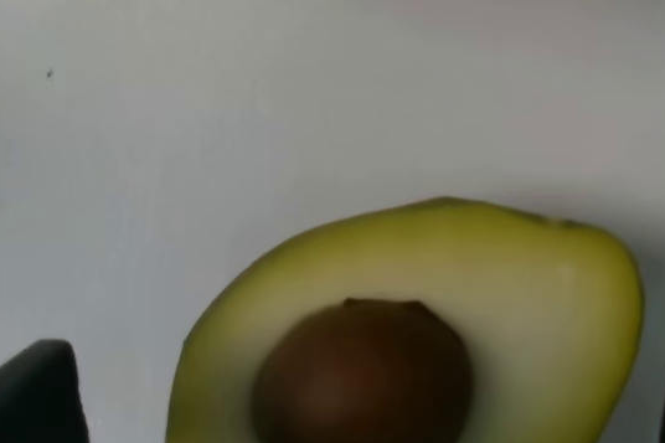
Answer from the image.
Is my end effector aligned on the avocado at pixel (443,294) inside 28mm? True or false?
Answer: true
